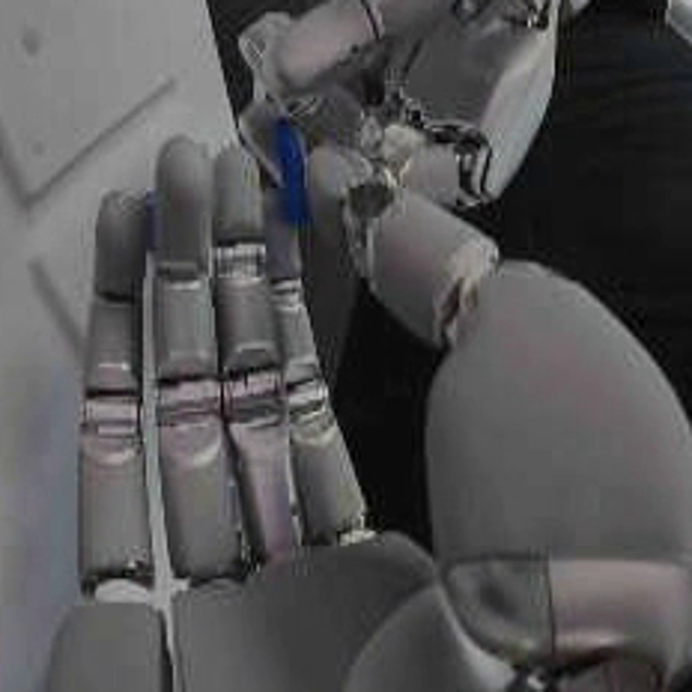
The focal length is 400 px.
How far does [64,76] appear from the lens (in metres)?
0.123

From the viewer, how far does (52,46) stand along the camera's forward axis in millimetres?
114

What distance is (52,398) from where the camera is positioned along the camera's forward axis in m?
0.136

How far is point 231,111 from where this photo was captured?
24.9cm

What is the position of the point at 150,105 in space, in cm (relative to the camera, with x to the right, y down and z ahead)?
(-10.2, -9.6, 17.4)

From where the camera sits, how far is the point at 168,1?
174 mm

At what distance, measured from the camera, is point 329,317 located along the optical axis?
0.500 metres

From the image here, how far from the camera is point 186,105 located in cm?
20.3

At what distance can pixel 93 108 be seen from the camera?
0.141 m

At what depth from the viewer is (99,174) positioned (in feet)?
0.494
